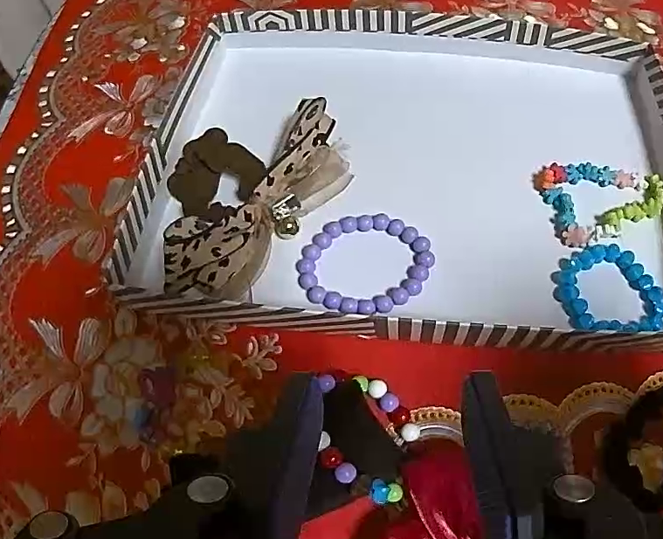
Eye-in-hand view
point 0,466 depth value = 10.5 inches.
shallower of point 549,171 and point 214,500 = Point 214,500.
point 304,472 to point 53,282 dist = 11.4 inches.
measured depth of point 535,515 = 2.8 inches.
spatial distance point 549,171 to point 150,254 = 9.8 inches.
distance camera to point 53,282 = 12.6 inches.
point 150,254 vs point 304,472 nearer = Point 304,472.
